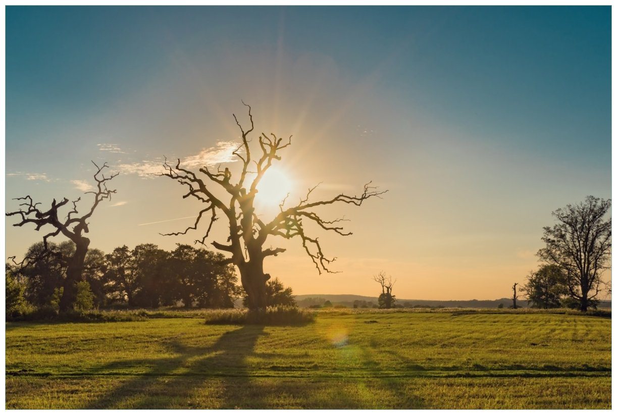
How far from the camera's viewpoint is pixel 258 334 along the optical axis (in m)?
24.5

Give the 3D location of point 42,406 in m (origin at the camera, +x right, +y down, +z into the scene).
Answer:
(-5.14, 3.84, 10.42)

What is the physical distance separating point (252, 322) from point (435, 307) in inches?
1566

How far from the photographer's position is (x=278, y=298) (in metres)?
67.3

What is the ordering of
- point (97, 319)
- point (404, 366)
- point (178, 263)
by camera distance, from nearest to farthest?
point (404, 366) < point (97, 319) < point (178, 263)

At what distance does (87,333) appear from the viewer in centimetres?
2378

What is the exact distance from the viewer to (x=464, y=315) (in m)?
45.7

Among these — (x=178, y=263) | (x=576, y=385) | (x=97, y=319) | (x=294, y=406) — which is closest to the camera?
(x=294, y=406)

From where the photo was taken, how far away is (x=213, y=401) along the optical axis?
10750mm

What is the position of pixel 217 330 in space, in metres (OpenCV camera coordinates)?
(-4.51, 6.12, 26.88)

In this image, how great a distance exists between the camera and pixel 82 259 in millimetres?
44312

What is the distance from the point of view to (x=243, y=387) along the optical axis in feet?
39.2

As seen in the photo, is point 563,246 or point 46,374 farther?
point 563,246

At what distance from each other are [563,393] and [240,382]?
23.4ft

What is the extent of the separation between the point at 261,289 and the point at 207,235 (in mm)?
5127

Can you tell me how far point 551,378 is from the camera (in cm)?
1334

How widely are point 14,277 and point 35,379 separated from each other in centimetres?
3371

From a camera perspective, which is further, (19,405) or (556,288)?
(556,288)

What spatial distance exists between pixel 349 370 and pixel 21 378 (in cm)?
804

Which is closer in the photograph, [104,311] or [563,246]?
[104,311]

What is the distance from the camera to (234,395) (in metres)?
11.2

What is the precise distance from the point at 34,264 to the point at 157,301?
17842 mm

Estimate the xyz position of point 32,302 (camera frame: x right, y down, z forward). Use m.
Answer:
(-34.75, 11.99, 68.00)
